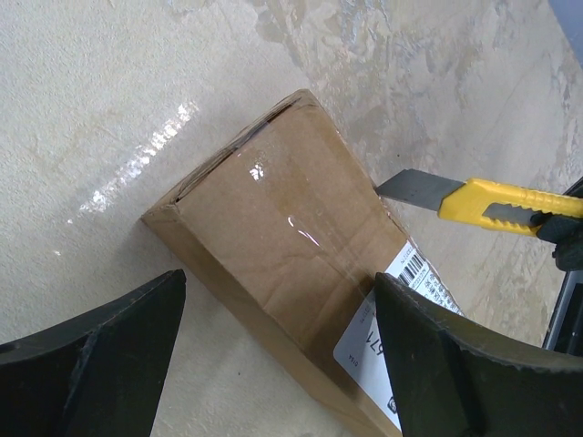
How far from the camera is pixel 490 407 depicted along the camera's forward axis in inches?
2.40

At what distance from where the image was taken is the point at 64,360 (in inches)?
2.76

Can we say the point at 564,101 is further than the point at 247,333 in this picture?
Yes

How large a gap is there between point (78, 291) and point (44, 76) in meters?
0.095

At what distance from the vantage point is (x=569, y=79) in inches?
15.46

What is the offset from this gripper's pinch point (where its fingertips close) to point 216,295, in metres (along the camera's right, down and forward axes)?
(-0.033, 0.013, 0.030)

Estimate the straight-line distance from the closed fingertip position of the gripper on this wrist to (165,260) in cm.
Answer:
6.2

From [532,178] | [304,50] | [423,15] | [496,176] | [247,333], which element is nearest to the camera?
[247,333]

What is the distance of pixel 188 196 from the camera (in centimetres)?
11.0

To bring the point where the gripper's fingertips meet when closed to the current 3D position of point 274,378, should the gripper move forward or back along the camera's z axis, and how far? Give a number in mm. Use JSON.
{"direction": "forward", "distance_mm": 51}

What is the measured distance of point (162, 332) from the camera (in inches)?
4.80

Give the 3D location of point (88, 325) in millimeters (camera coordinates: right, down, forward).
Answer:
(-52, 26, 88)

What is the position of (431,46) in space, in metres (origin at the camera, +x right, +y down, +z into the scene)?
(0.106, -0.138, 0.278)

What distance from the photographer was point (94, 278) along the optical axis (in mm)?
158

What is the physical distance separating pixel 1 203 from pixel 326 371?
0.481ft

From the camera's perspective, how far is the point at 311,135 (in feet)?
0.438

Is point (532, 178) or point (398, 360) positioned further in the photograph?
point (532, 178)

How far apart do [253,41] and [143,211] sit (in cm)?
11.5

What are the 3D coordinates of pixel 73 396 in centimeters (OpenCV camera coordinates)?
(-4.7, 3.6, 7.3)

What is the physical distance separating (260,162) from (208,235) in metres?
0.031

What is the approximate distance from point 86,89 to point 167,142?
0.041 meters

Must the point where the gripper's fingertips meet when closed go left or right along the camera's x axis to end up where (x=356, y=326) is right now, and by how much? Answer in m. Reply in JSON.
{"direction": "right", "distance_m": 0.032}

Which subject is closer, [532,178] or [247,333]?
[247,333]

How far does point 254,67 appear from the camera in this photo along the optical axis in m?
0.201

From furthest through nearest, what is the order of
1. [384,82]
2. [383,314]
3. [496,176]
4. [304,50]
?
[496,176], [384,82], [304,50], [383,314]

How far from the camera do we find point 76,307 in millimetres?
154

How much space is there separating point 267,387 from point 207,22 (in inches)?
7.96
